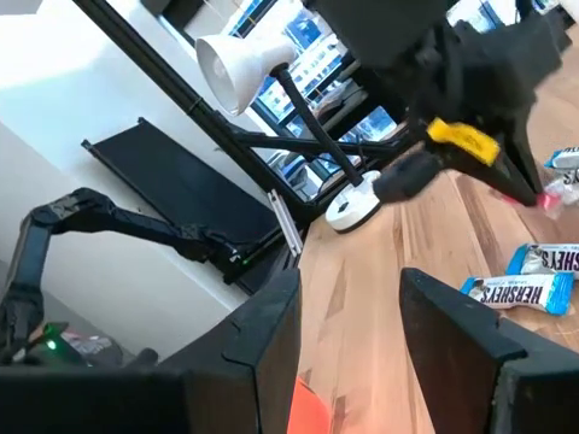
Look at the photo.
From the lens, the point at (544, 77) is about nine inches away.
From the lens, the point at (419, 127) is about twelve inches away.
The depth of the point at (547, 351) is two inches.
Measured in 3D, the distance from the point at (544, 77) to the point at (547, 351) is nine inches.
